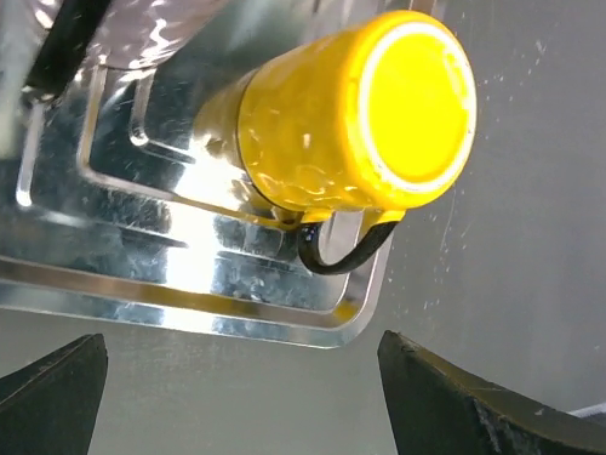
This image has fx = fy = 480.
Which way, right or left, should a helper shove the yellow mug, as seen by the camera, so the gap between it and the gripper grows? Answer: Right.
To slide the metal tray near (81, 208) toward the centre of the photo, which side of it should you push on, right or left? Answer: Left.
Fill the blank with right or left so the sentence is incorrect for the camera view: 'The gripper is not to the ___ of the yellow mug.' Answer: Left.
